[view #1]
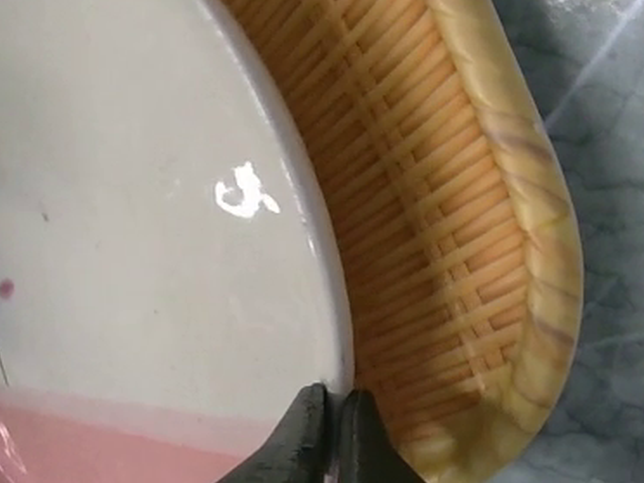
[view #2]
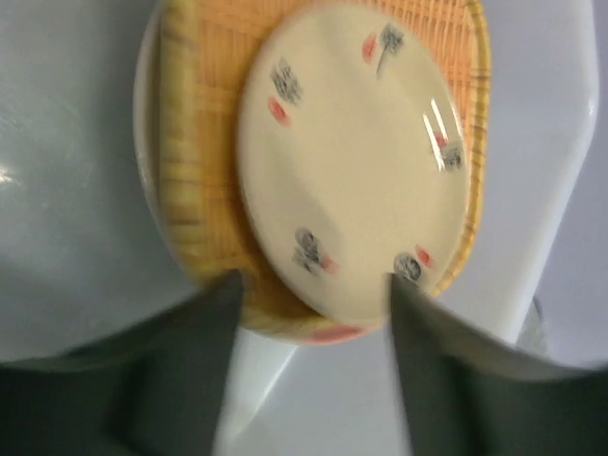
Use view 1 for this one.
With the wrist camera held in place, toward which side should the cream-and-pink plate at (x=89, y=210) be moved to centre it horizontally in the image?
Right
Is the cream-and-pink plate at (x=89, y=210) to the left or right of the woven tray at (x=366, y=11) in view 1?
Left
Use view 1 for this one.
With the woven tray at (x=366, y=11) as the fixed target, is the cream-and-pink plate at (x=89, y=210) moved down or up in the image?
Up
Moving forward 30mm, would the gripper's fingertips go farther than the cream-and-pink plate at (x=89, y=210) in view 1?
No
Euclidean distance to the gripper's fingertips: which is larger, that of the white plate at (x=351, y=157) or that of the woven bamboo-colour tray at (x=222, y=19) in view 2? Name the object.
The woven bamboo-colour tray
